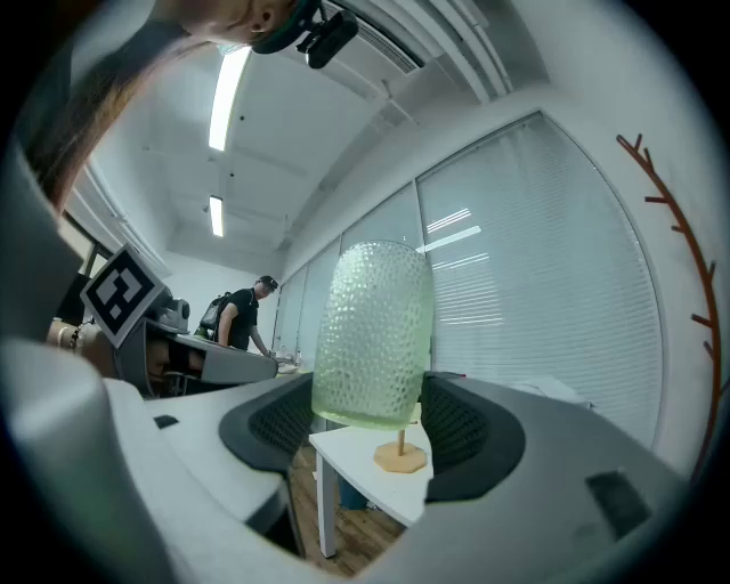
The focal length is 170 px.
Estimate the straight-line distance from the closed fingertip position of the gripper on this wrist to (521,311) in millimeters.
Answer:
799

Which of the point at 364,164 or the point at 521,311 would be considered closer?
the point at 521,311

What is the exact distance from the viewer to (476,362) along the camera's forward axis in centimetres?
66.8

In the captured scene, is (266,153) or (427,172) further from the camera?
(266,153)

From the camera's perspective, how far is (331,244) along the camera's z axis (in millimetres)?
2181

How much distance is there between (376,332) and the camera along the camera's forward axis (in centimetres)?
8.0

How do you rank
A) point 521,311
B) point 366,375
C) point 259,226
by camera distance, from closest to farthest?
point 366,375 < point 521,311 < point 259,226

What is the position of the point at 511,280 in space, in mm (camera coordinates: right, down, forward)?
(640, -36, 625)

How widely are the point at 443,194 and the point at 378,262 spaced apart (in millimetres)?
1207

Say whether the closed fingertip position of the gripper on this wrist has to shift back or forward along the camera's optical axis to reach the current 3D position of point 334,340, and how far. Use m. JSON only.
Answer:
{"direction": "back", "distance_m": 0.023}

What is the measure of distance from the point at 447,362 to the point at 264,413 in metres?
0.910

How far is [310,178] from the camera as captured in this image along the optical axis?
2.314 m

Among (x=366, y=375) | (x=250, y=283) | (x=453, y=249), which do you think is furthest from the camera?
(x=250, y=283)

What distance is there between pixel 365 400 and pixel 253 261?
4837 millimetres

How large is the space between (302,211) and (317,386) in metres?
3.580

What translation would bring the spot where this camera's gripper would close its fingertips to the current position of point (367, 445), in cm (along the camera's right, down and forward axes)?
(1.3, 46.3, 34.1)

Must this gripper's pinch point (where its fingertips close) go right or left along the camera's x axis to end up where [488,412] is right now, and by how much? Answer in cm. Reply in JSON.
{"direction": "right", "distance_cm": 4.9}

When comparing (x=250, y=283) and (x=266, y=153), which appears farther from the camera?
(x=250, y=283)

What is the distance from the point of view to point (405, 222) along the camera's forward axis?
122.0cm

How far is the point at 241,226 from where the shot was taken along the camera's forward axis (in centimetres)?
326.0

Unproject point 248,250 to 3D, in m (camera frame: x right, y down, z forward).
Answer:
(-3.010, -0.968, 3.840)

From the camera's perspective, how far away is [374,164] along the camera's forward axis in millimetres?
1776

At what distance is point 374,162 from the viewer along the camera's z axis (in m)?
1.788

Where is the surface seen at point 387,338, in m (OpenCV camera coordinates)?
(0.010, 0.024, 0.080)

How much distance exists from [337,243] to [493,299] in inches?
69.42

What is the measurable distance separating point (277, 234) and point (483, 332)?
4201mm

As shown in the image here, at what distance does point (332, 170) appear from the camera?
89.49 inches
